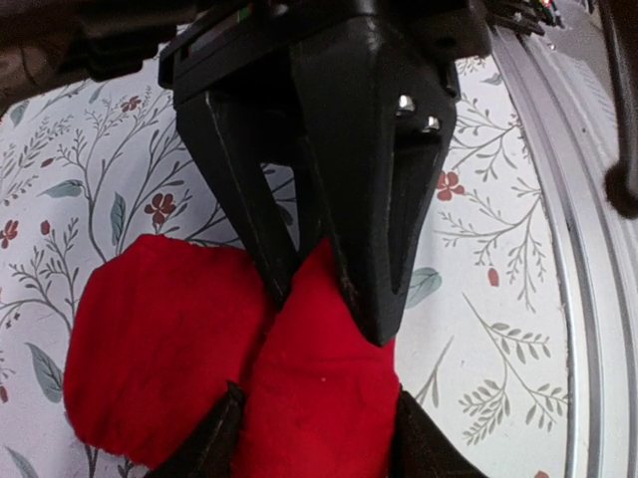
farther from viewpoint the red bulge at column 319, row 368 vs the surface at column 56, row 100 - The surface at column 56, row 100.
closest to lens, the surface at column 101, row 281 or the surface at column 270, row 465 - The surface at column 270, row 465.
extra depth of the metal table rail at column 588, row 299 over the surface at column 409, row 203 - 27mm.
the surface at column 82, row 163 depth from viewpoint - 153mm.
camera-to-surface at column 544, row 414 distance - 100mm.
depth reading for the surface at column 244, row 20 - 74mm.
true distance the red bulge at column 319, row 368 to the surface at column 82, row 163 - 166mm.
